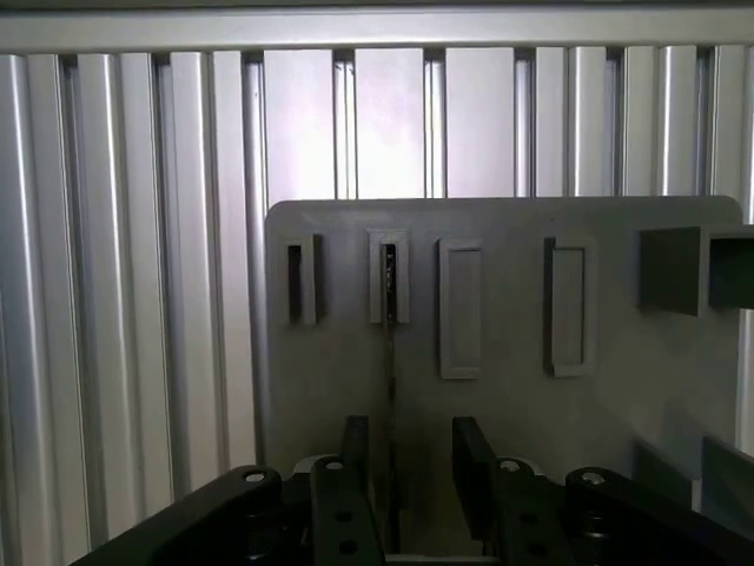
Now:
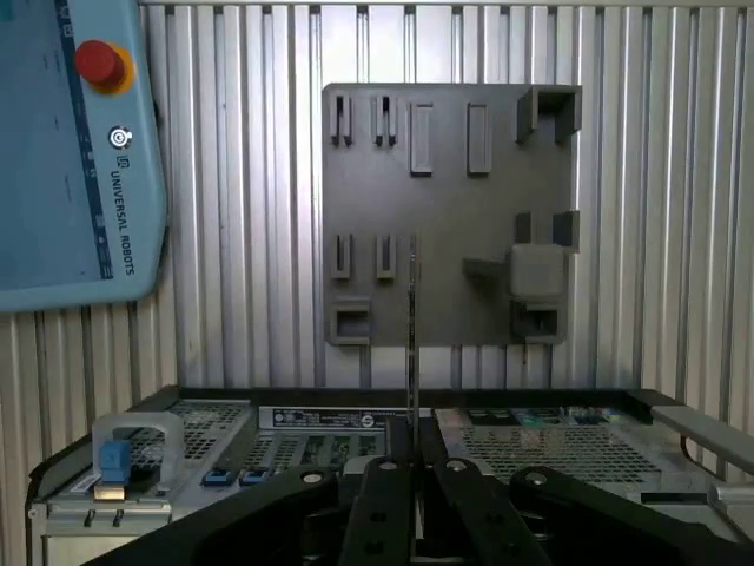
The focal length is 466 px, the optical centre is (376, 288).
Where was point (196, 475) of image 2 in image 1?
out of view
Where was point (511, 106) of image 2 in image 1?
[629, 242]
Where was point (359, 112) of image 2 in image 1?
[338, 257]
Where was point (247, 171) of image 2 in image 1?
[136, 360]
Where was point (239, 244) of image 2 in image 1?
[124, 493]
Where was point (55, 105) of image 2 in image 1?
out of view
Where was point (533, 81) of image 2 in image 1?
[666, 190]
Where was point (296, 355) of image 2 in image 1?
out of view
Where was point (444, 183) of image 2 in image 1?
[500, 385]
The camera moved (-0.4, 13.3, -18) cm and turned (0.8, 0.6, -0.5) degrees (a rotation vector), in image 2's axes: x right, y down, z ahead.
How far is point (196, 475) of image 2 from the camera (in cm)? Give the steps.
Same point in image 1: out of view, so can't triangulate
Depth: about 26.0 cm
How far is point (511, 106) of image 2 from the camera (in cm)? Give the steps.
Same point in image 1: (629, 242)
Lens distortion: small
With the camera's turn undone = (629, 242) rotated by (-0.8, -0.6, 0.5) degrees = (623, 251)
Disparity in y = 251 - 106 = 145 px
Pixels from centre = 251 - 288 = -37 px
Depth = (focal length * move down - pixels from centre * move ahead) / disparity = (466 * 13.3 - (-37) * (-18)) / 145 = (6197.8 - 666) / 145 = 5531.8 / 145 = 38.2 cm
